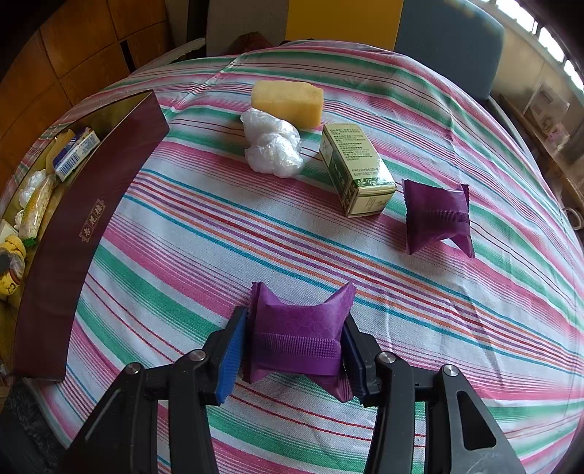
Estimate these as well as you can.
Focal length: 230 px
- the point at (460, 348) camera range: 11 cm
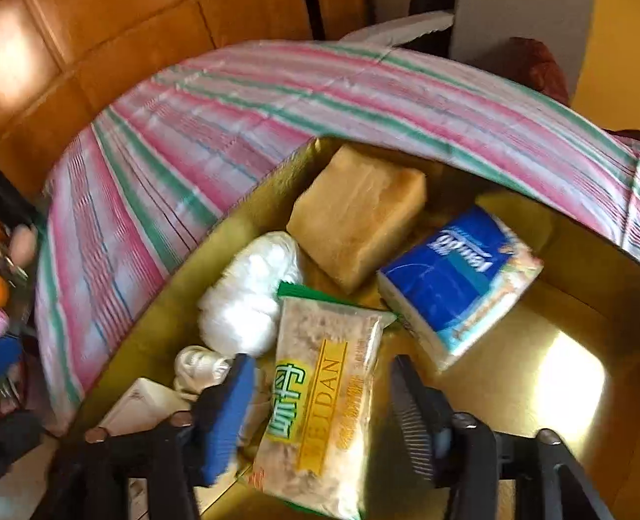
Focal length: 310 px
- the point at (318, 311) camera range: 14 cm
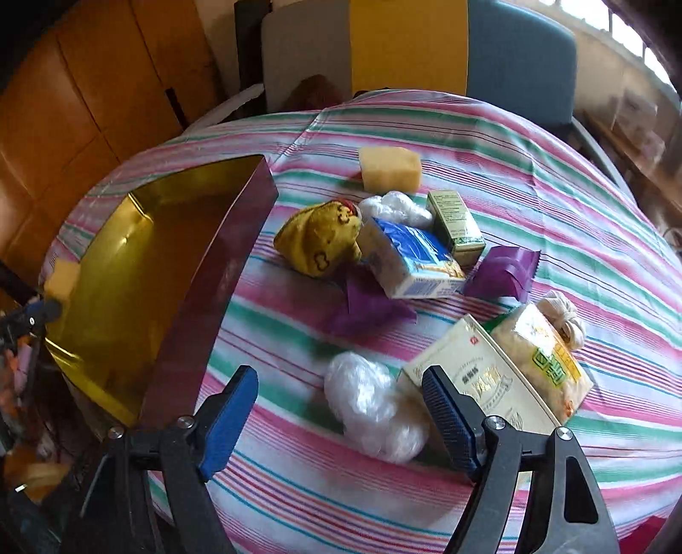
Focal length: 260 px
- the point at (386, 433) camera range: 12 cm
